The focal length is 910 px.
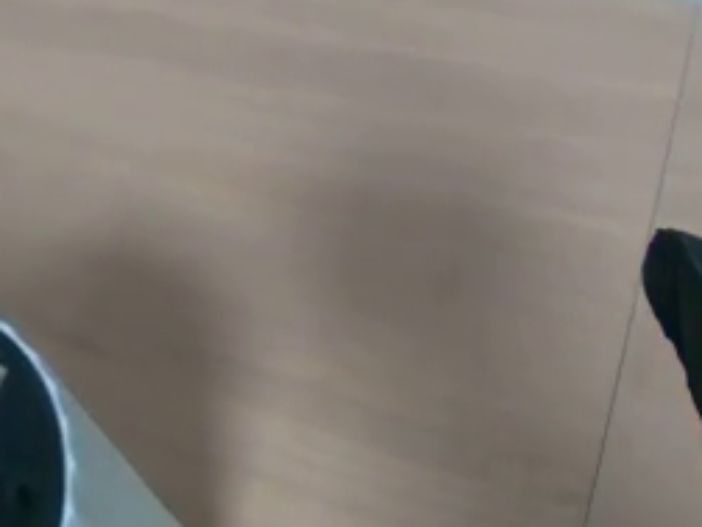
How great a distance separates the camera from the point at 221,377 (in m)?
0.478

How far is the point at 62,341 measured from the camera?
49.5cm

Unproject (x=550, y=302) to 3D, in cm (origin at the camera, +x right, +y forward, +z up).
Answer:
(10.2, 49.6, -2.1)

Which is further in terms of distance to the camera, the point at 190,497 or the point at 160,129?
the point at 160,129

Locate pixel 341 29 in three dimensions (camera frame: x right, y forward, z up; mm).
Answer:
(-9, 621, 158)

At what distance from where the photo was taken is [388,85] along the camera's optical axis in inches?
23.45

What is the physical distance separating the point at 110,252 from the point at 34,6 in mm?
259

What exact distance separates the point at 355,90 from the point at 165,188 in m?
0.138

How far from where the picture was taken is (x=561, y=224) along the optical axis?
0.525 meters

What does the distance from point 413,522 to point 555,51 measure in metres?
0.319

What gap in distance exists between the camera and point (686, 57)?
1.921 ft

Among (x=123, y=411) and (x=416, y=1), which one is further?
(x=416, y=1)

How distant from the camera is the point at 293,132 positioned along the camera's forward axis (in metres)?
0.578

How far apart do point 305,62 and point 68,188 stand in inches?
6.95

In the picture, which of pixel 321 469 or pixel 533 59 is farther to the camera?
pixel 533 59

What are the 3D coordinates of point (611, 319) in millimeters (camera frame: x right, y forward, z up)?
(132, 488, -29)

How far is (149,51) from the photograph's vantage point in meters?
0.637

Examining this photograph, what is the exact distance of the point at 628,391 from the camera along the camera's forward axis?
46.5 cm

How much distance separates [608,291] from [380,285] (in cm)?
11.9

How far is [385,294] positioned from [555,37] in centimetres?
21.8

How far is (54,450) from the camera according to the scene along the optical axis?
23.9cm
